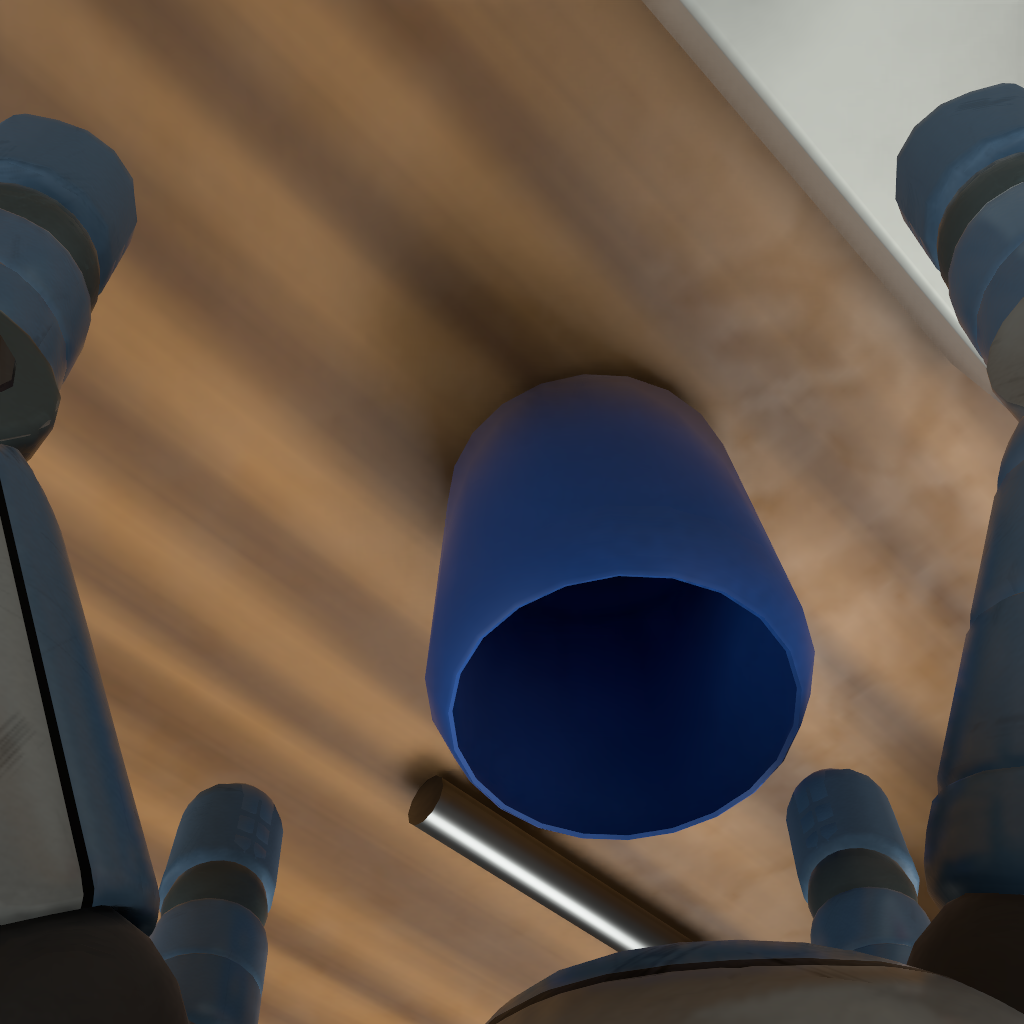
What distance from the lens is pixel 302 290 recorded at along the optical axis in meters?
0.243

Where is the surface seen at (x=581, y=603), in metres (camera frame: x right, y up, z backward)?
(0.023, -0.030, -0.286)

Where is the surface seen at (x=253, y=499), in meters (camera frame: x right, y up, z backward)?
(-0.081, 0.004, -0.275)

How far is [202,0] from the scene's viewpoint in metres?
0.208

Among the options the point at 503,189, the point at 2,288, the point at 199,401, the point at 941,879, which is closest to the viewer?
the point at 941,879

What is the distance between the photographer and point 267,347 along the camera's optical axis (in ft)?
0.822

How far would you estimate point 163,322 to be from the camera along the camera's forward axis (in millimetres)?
247

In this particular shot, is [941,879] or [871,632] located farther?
[871,632]

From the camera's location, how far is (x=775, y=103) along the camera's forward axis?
16.9cm

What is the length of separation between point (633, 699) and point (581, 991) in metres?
0.220

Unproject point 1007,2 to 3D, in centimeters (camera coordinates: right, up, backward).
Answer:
(9.0, 9.3, -16.1)

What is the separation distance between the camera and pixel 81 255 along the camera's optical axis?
0.338 ft

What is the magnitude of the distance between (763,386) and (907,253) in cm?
7.6

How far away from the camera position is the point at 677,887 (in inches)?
14.43

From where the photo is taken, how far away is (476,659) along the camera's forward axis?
241mm

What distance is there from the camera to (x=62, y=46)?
213 millimetres

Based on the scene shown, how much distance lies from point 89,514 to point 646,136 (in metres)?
0.200

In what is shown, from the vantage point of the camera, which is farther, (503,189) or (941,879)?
(503,189)

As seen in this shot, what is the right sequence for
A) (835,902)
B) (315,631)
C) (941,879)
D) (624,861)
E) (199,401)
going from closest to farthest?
(941,879), (835,902), (199,401), (315,631), (624,861)

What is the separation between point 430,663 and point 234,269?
124 millimetres

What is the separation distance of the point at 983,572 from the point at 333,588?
9.63 inches

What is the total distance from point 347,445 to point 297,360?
0.096 feet

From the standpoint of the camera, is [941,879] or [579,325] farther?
[579,325]
